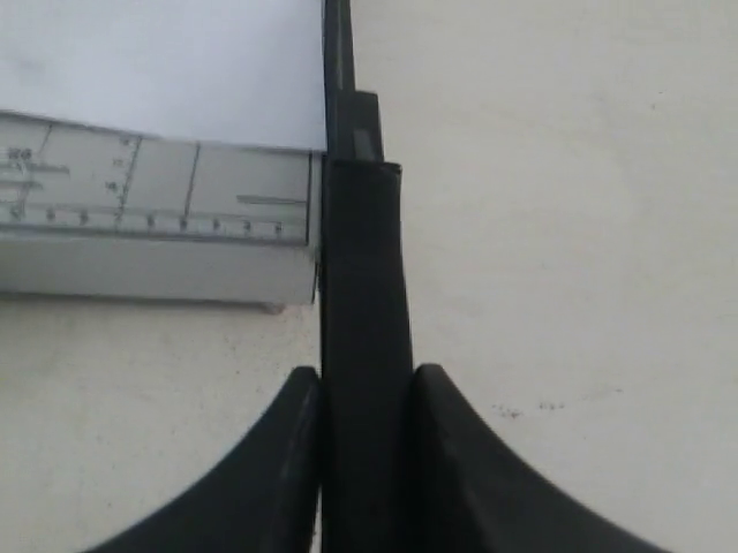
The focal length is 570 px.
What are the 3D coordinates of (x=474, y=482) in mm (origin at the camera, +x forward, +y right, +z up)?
(70, 13, -28)

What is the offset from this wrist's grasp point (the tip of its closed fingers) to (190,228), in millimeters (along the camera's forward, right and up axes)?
(62, -56, 40)

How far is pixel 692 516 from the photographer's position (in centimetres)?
18.8

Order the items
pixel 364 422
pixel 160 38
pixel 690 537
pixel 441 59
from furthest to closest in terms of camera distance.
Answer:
pixel 441 59 → pixel 160 38 → pixel 690 537 → pixel 364 422

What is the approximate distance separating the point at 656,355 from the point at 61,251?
215 millimetres

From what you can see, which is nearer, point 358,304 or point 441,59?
point 358,304

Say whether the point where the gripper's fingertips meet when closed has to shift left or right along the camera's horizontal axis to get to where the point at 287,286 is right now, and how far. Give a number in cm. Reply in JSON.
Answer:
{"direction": "left", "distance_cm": 2.7}

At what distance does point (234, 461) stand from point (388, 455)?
21 millimetres

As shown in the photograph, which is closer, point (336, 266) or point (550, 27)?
point (336, 266)

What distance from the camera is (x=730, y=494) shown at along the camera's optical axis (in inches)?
7.64

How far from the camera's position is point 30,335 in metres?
0.197

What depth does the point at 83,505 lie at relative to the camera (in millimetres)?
169

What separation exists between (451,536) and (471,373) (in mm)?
150

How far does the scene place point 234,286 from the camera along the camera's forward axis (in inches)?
7.77

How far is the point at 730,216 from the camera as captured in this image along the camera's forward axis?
27.1cm

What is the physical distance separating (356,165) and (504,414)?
0.391ft

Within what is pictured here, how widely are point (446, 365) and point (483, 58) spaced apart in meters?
0.190

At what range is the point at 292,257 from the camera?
0.186 m

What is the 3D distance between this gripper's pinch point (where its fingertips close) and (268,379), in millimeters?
86

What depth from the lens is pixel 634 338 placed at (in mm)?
225

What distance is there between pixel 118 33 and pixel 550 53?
22.9 cm

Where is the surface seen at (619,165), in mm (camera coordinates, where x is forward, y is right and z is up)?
(281, 124, 43)

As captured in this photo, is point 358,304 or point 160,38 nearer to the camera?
point 358,304

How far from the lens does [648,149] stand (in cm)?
29.1

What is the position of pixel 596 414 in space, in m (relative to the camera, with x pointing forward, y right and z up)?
(0.205, 0.082, -0.058)

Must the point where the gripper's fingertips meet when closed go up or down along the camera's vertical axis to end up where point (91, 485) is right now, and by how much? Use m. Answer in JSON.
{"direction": "down", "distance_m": 0.038}

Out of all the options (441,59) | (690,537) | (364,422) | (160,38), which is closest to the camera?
(364,422)
